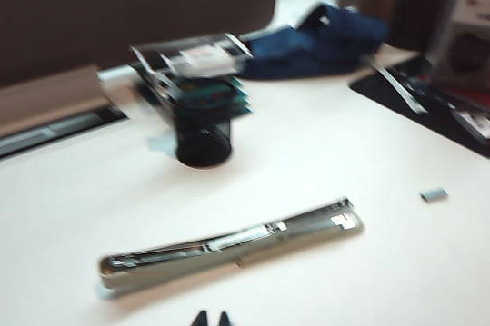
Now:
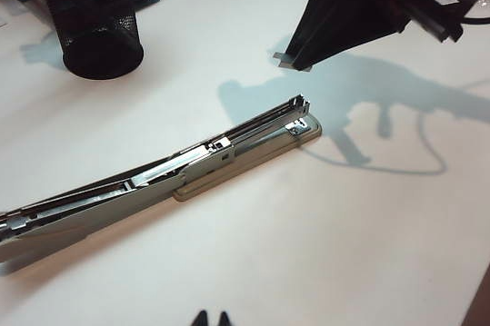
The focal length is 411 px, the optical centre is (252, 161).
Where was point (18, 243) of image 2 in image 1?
[126, 276]
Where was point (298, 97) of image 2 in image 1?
[345, 200]
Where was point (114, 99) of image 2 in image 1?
[205, 183]
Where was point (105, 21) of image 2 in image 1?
[210, 127]
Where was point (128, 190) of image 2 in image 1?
[206, 252]
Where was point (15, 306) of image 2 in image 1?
[114, 323]
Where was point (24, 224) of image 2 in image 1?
[134, 264]
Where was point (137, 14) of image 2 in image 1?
[234, 122]
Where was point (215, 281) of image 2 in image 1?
out of view
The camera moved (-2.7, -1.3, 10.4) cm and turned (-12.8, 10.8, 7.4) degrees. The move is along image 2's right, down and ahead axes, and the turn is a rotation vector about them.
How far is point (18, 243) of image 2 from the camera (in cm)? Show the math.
Same point in image 1: (126, 276)
Lens distortion: small
With the camera's turn undone = (126, 276) rotated by (12.8, -10.8, -7.4) degrees = (53, 207)
Disparity in y = 207 − 243 = -36 px
Pixels from centre = 207 − 161 = 46 px
Depth = (focal length × move down − pixels from centre × move ahead) ÷ disparity = (411 × (-1.3) − 46 × 10.4) ÷ (-36) = (-534.3 − 478.4) ÷ (-36) = -1012.7 ÷ (-36) = 28.1 cm
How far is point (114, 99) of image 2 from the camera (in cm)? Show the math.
Same point in image 1: (205, 183)
Lens distortion: small
With the camera's turn undone = (205, 183) rotated by (12.8, -10.8, -7.4) degrees = (120, 101)
Disparity in x = 120 − 114 = 6 px, too small to triangulate
Estimated depth ≈ 41.0 cm
